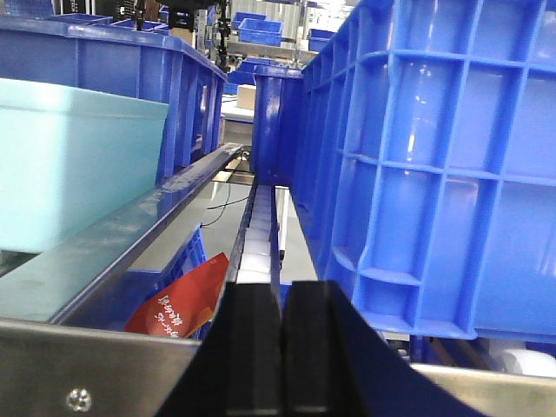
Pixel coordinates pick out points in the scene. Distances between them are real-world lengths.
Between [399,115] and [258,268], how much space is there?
0.19 m

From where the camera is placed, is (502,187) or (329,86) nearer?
(502,187)

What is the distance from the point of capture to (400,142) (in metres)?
0.20

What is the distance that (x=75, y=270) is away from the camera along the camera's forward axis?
22.6cm

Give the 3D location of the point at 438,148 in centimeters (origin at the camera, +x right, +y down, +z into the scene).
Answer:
(7.3, -2.2, 19.9)

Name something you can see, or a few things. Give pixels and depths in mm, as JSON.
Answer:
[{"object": "shelf", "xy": [61, 291], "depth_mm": 206}]

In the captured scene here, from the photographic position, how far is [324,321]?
3.63 inches

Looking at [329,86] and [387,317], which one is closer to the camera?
[387,317]

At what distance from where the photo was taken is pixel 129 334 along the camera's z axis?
17.5 cm

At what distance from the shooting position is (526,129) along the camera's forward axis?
0.20 metres

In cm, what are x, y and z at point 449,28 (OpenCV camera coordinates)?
(7.4, -7.2, 18.7)

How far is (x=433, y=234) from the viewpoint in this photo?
7.90 inches

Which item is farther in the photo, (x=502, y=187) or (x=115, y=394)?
(x=502, y=187)

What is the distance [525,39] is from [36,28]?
0.44 meters

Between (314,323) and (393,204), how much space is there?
12.6cm

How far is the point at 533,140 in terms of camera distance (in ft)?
0.66

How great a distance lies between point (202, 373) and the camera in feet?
0.25

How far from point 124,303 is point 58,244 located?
0.177 feet
